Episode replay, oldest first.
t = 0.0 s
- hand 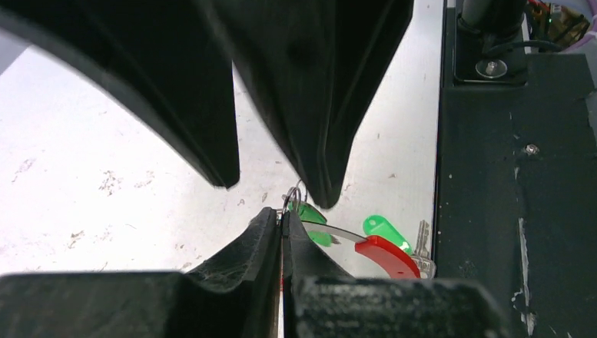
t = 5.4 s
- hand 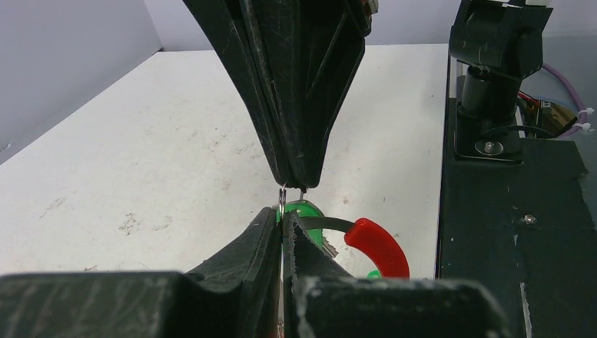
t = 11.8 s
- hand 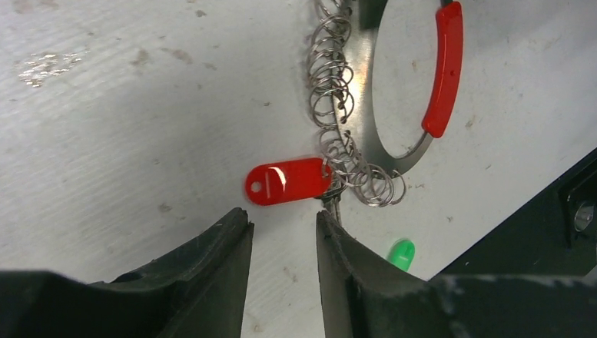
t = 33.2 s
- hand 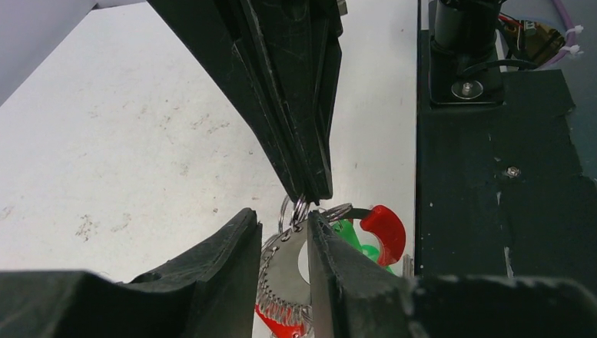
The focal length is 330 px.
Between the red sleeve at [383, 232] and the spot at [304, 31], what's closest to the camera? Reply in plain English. Looks like the spot at [304, 31].
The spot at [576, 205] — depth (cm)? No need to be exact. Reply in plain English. Looks like 26 centimeters.
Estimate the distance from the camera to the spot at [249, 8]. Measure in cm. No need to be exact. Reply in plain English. It's 11 centimeters away.
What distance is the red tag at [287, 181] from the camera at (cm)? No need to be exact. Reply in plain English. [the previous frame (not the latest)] Close to 18 centimeters.
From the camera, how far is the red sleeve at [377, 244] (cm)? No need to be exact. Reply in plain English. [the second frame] The camera is 17 centimeters from the red sleeve at [377, 244].
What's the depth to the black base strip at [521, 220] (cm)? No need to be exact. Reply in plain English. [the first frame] Estimated at 27 centimeters.
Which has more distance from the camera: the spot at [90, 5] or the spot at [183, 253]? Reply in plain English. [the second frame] The spot at [90, 5] is more distant.
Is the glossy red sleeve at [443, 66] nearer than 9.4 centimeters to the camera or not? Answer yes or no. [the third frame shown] No.
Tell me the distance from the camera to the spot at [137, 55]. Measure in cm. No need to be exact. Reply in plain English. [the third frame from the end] That's 85 centimeters.
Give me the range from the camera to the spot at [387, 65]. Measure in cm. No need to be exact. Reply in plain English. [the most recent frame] The depth is 41 centimeters.
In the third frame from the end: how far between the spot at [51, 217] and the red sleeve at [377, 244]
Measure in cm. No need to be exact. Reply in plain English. Best guess: 46 centimeters.
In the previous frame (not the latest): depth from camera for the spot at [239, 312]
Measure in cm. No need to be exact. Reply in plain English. About 12 centimeters.
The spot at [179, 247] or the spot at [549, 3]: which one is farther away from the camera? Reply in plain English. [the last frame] The spot at [549, 3] sits farther back.
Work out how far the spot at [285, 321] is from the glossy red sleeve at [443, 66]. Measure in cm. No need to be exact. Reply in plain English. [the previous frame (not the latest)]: About 19 centimeters.
